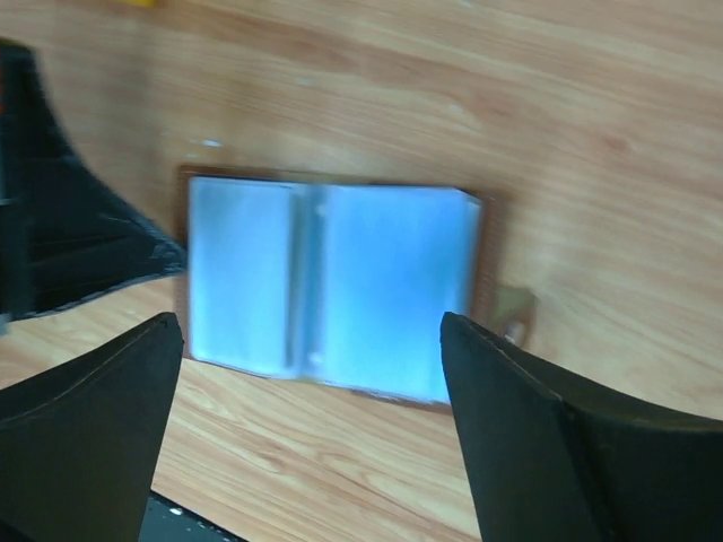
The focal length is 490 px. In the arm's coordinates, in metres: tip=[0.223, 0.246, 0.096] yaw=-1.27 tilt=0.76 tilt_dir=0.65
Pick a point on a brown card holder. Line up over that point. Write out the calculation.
Brown card holder: at (504, 304)
Where the gripper would land: (350, 280)
Error right in the picture: about 0.066 m
Error up in the picture: about -0.009 m
Picture right, in the arm's axes = (cos(yaw), sin(yaw)) = (cos(-1.27), sin(-1.27)) = (0.296, -0.955)
Picture up, in the arm's axes = (-sin(yaw), cos(yaw)) = (0.955, 0.296)
Move = error right * picture right + error up * picture up = 0.066 * (0.296, -0.955) + (-0.009) * (0.955, 0.296) = (0.011, -0.066) m
New position = tip + move = (0.223, 0.246) + (0.011, -0.066) = (0.234, 0.180) m
Length of the move = sqrt(0.011^2 + (-0.066)^2) = 0.067 m
Lined up before the move (within 0.02 m)? 0.067 >= 0.02, so no
